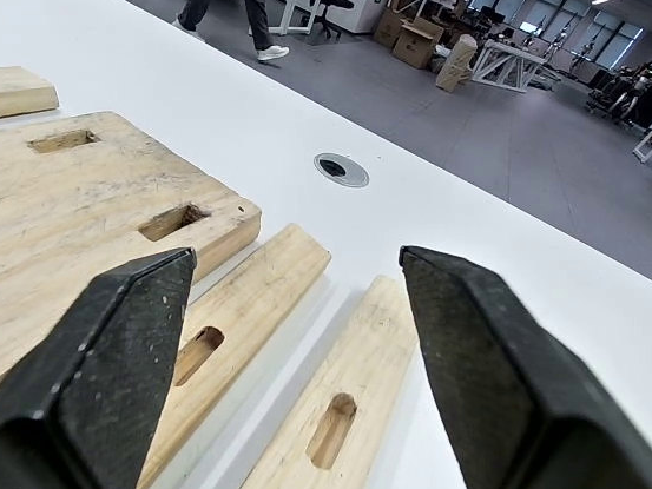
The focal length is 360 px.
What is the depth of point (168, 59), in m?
0.42
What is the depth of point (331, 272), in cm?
23.7
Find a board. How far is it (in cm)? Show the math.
Pixel: (323, 448)
Endpoints: (309, 382), (383, 429)
Span in the image = √((383 − 309)² + (429 − 382)²) = 88 px
True span ≈ 3.6 cm
Depth = focal length × true span / span in the image = 360 × 3.6 / 88 = 14.7 cm
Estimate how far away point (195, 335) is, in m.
0.15
